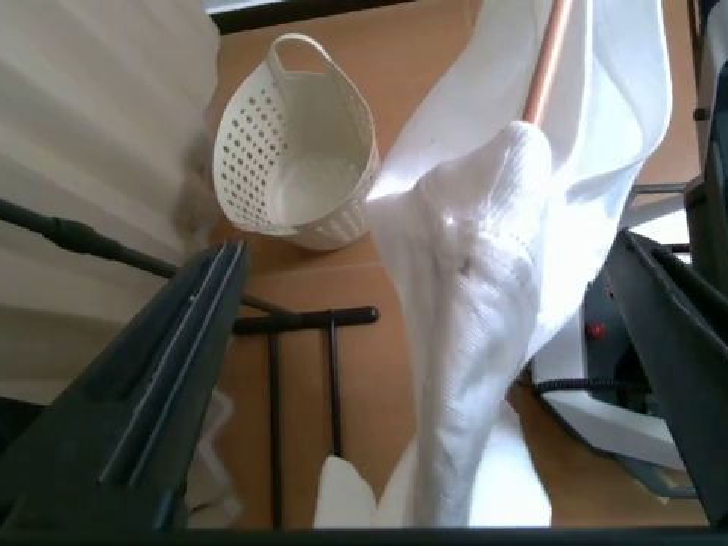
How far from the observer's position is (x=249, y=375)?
51.60 inches

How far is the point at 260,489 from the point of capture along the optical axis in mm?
1228

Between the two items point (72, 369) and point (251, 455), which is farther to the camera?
point (251, 455)

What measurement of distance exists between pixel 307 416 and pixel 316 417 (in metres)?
0.03

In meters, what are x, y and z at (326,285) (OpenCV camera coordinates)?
(-0.096, 0.034, 1.316)

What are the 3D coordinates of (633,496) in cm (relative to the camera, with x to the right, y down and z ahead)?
(59.2, 49.3, 104.0)

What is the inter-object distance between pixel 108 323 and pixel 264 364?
1.505ft

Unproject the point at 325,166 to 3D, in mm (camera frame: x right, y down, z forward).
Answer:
(-95, -271, 1251)

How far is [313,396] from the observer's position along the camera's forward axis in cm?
126.7

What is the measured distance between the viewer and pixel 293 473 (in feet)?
4.05

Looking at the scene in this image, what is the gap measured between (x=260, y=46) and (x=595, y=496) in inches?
54.44

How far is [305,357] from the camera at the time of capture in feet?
4.25

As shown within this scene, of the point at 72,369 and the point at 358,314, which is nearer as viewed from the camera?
the point at 72,369

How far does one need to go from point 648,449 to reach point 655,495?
125mm

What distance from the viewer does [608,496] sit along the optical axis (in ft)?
3.46

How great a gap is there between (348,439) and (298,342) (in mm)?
283

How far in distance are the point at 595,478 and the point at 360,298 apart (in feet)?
2.28

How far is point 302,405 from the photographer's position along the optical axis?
1.27 metres

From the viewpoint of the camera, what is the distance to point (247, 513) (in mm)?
1221

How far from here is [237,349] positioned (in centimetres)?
132.8
